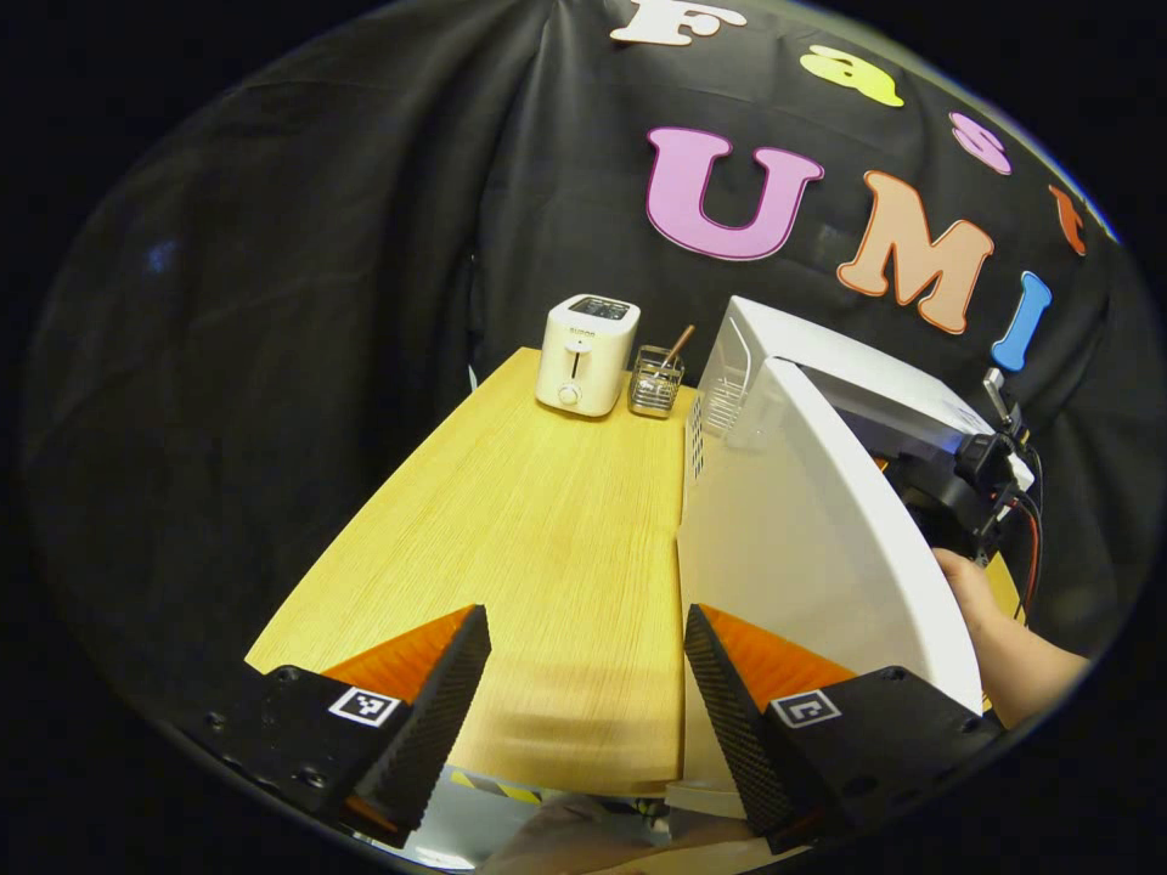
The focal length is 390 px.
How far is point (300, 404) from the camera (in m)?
0.409
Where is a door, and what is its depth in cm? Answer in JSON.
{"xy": [823, 547], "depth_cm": 15.8}
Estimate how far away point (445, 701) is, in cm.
7.9
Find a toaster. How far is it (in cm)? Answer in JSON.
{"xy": [587, 353], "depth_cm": 51.8}
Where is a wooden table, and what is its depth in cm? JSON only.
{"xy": [531, 535], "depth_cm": 37.3}
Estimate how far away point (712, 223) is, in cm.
57.8
